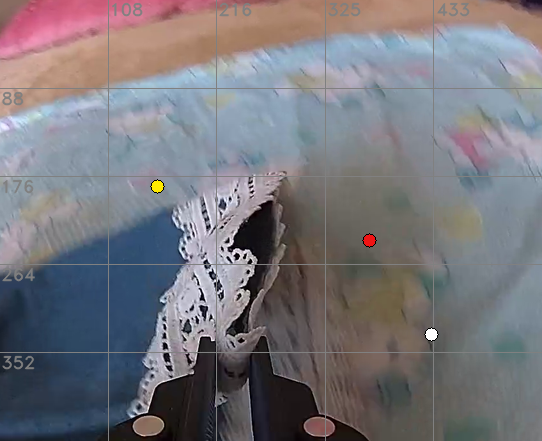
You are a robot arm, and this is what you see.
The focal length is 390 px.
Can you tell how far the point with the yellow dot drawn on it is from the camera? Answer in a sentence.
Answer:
The depth is 0.349 m.
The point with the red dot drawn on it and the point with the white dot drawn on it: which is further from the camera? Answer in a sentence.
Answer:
The point with the red dot drawn on it is farther.
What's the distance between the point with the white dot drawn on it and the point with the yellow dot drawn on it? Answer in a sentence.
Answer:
I get 0.262 m.
